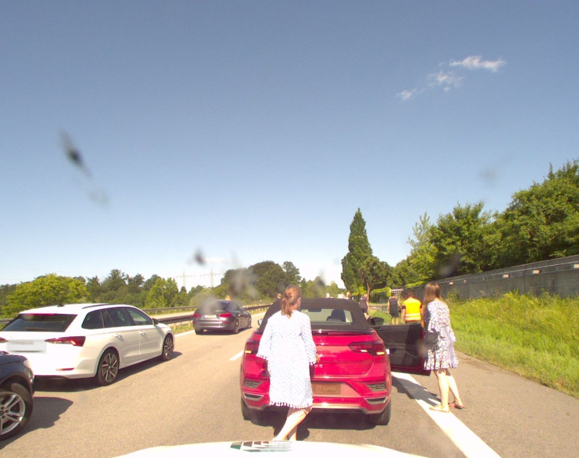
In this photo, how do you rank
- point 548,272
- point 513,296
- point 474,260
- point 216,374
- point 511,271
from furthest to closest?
point 474,260, point 511,271, point 513,296, point 548,272, point 216,374

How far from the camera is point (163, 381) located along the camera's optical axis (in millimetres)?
6441

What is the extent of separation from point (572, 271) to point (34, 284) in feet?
147

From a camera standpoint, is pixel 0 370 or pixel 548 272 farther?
pixel 548 272

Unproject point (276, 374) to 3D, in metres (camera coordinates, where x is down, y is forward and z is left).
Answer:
(1.36, 3.46, 0.13)

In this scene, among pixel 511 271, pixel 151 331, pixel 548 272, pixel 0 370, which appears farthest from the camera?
pixel 511 271

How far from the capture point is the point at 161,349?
8521 millimetres

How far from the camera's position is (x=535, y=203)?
18.1m

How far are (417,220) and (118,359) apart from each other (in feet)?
124

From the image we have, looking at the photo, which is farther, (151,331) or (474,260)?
(474,260)

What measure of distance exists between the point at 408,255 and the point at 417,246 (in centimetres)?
1107

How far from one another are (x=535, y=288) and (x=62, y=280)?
43.8 metres

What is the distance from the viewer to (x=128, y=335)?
279 inches

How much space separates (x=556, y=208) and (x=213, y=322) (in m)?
16.5

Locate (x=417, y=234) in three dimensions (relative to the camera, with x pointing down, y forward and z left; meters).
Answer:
(0.76, 40.80, -12.78)

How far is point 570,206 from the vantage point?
682 inches

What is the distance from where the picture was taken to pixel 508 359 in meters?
8.48

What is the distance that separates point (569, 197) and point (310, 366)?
18.4m

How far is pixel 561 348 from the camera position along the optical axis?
33.9 ft

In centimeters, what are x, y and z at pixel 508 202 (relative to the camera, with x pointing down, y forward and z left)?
(-108, 2000, -1044)

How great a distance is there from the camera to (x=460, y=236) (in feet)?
88.4

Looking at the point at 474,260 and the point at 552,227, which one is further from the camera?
the point at 474,260

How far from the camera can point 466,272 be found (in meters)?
26.9
